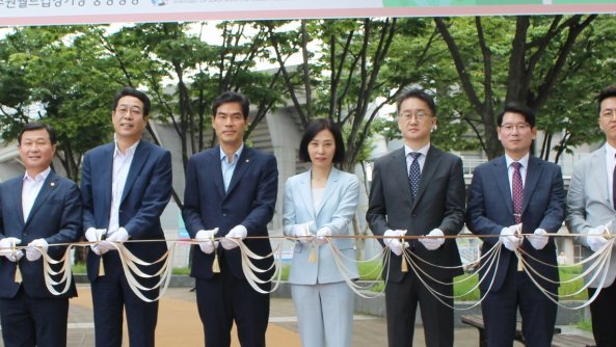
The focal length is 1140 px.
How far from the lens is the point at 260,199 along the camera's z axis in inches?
245

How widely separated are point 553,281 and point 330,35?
45.8ft

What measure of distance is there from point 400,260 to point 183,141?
56.5 feet

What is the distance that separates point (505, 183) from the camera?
6.15m

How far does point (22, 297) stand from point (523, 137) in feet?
9.30

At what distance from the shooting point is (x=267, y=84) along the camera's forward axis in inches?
898

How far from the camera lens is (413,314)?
6141mm

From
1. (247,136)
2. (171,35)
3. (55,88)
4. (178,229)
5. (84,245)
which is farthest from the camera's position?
(178,229)

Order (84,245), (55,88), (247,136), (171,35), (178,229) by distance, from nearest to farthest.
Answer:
(84,245)
(171,35)
(55,88)
(247,136)
(178,229)

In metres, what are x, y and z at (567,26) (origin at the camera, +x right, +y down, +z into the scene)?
(3.63, -2.07, 16.40)

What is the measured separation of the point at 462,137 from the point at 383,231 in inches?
794

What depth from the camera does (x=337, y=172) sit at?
6277 mm

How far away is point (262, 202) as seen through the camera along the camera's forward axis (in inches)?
245

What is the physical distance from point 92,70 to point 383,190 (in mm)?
17741

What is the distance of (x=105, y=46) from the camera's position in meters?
22.8

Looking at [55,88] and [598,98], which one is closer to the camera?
[598,98]

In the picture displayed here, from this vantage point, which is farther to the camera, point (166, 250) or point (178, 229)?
point (178, 229)

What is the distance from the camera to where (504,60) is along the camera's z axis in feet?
70.5

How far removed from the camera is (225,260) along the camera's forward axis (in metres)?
6.08

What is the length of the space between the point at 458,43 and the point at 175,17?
12660mm

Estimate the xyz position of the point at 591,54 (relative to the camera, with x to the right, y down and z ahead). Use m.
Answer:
(4.55, -1.92, 18.85)

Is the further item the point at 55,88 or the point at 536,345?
the point at 55,88

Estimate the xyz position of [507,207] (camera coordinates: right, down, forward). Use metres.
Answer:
(1.05, 0.18, 6.12)
